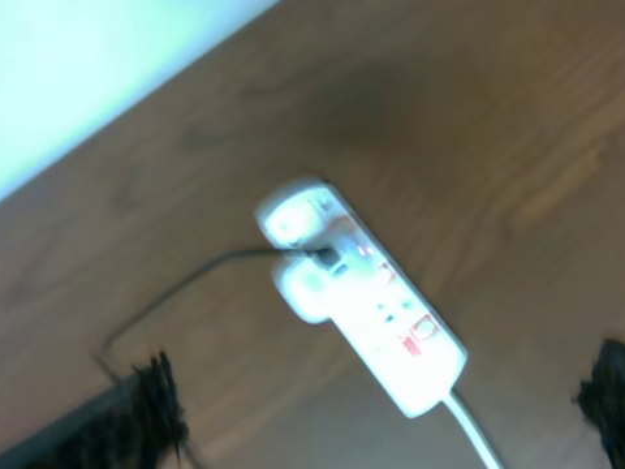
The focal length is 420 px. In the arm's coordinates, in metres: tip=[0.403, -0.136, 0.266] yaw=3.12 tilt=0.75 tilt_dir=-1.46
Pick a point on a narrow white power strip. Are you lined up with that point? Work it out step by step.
Narrow white power strip: at (345, 285)
Where the gripper would land, going straight down: (405, 374)
Gap right in the picture ≈ -0.042 m
Gap up in the picture ≈ 0.065 m
Picture right, in the arm's axes = (cos(yaw), sin(yaw)) = (cos(3.12), sin(3.12)) = (-1.000, 0.022)
Picture up, in the arm's axes = (-sin(yaw), cos(yaw)) = (-0.022, -1.000)
Move = gap right * picture right + gap up * picture up = -0.042 * (-1.000, 0.022) + 0.065 * (-0.022, -1.000) = (0.041, -0.066) m
Target = tip + move = (0.403, -0.136) + (0.041, -0.066) = (0.444, -0.202) m
Distance to move = sqrt(0.041^2 + (-0.066)^2) = 0.078 m
Lined up (within 0.02 m)? 0.078 >= 0.02, so no
